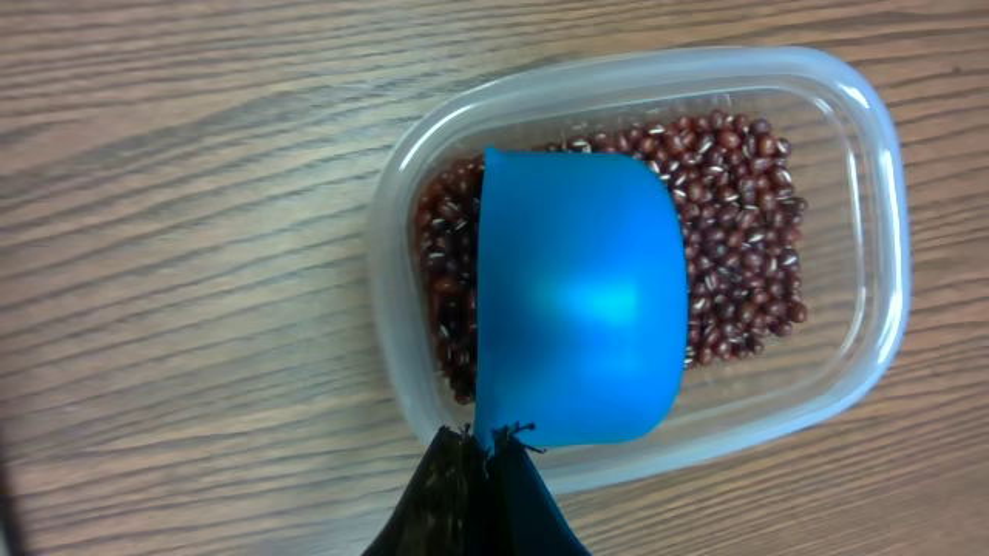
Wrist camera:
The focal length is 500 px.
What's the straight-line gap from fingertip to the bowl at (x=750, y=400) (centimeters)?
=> 18.5
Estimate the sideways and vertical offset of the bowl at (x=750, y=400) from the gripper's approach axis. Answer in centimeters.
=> 12.0 to the right, 7.9 down
